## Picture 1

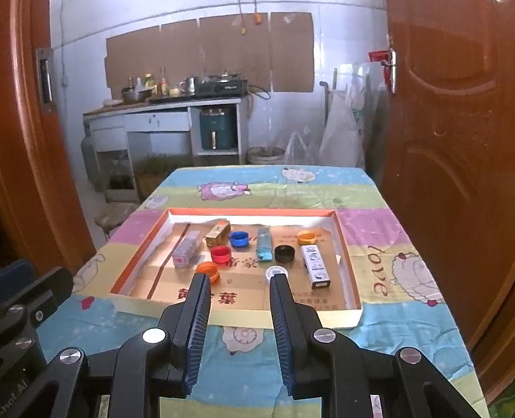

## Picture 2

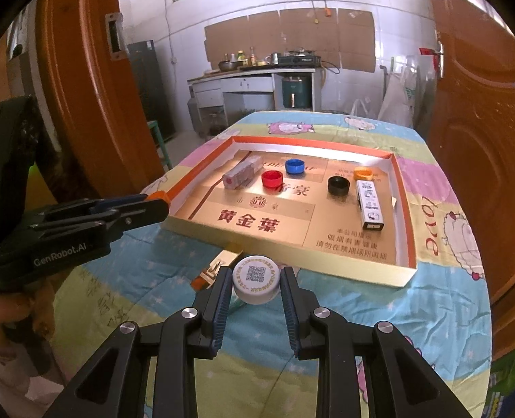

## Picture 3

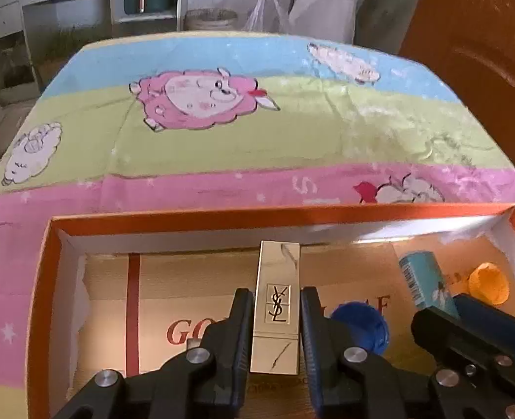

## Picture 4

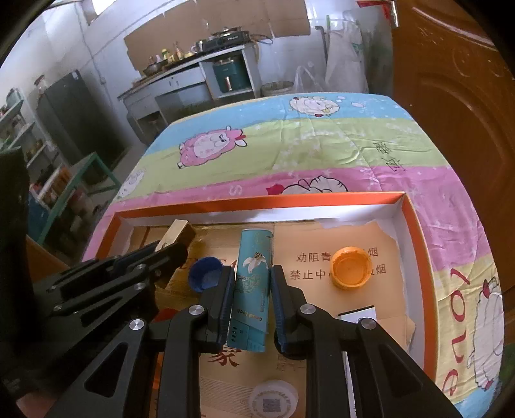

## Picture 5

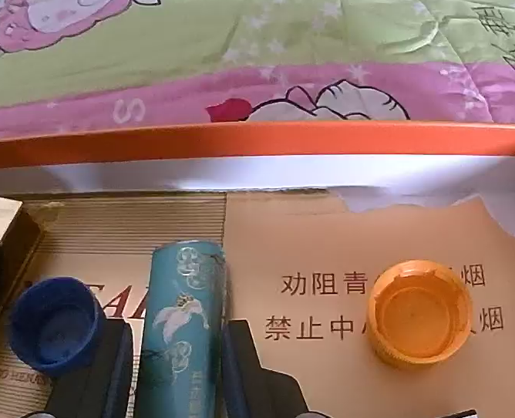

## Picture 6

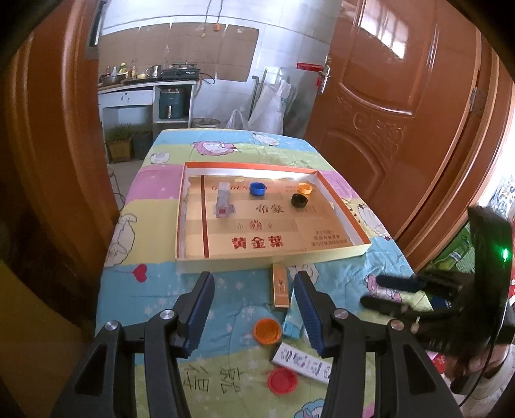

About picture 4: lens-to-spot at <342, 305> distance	115 millimetres.
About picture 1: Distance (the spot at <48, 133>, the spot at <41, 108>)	38 millimetres.
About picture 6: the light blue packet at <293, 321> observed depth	202 millimetres.
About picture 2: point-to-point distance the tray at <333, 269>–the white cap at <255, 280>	90 millimetres.
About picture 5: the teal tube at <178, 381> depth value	113 millimetres.
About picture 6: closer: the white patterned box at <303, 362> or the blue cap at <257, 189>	The white patterned box.
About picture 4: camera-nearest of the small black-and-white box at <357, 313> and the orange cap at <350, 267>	The small black-and-white box.
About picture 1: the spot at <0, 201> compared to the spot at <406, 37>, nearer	The spot at <0, 201>.
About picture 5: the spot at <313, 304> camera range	138 millimetres.
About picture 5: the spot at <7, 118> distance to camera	206 millimetres.
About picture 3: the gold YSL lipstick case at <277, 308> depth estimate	110 millimetres.
